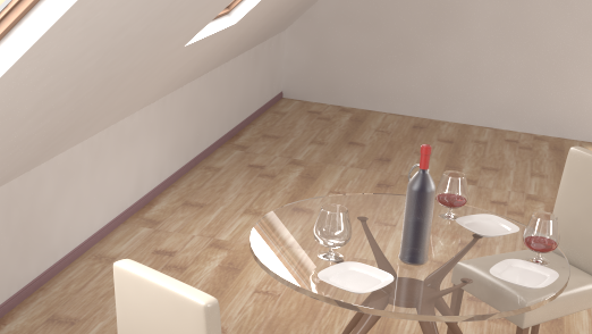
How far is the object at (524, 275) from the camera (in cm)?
361.3
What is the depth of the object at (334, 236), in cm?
356.2
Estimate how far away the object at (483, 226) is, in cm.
405.2
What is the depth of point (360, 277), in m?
3.392
